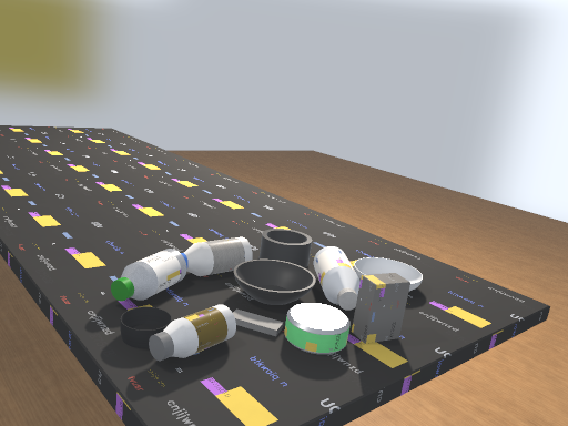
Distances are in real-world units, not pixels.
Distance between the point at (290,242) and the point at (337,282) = 23.2 cm
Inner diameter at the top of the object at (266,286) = 12.0 cm
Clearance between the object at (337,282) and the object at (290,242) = 3.2 cm
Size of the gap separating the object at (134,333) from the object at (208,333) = 0.7 cm
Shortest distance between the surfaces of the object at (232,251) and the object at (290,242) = 4.8 cm
